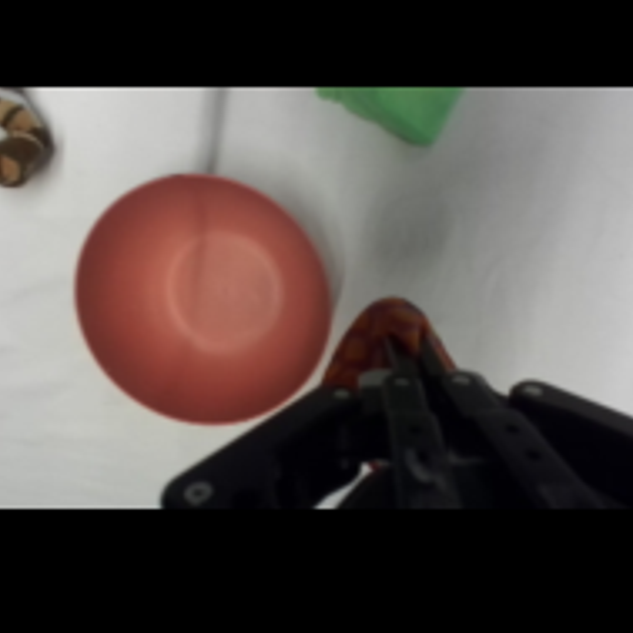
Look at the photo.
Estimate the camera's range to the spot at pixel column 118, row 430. 0.375 metres from the camera.
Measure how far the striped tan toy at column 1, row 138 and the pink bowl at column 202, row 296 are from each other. Roughly 0.166 metres in a straight line.
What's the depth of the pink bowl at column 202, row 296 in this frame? Roughly 0.336 metres from the viewpoint.
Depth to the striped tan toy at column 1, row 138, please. About 0.280 metres.
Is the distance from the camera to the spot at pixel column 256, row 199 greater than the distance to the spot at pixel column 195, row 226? no
